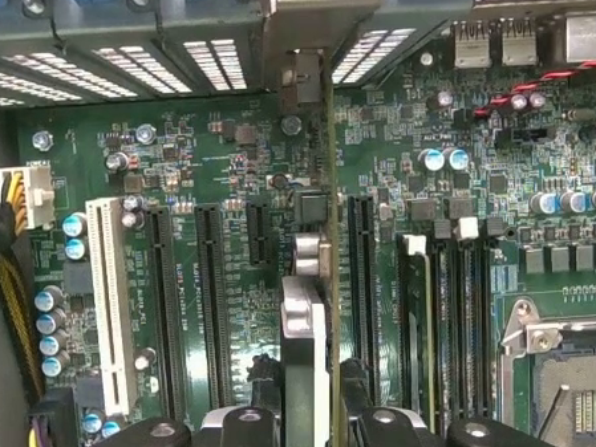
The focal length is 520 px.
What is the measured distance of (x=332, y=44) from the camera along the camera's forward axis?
12.5 centimetres

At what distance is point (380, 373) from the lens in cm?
22.4

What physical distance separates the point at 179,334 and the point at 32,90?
11.1cm

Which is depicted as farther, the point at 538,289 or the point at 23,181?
the point at 538,289

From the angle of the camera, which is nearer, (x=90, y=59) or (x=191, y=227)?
(x=90, y=59)

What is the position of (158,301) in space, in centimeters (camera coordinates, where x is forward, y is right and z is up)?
(21.2, -5.7, -3.2)

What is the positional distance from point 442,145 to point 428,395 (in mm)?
105

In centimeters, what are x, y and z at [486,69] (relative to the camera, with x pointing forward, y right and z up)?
(20.9, 7.5, 6.2)

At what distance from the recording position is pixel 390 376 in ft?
0.735

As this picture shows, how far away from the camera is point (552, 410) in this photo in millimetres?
228

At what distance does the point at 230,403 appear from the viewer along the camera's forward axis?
0.726 ft

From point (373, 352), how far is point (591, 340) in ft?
0.305

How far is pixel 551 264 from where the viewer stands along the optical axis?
21.7 cm

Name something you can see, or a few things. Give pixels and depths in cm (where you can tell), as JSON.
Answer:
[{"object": "processor socket", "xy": [586, 390], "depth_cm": 22.9}, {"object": "gpu", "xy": [305, 329]}]

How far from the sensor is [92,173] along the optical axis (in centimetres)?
20.8

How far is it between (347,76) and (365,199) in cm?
5.4

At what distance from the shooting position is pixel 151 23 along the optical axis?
10.0cm

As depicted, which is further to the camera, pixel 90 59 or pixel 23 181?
pixel 23 181
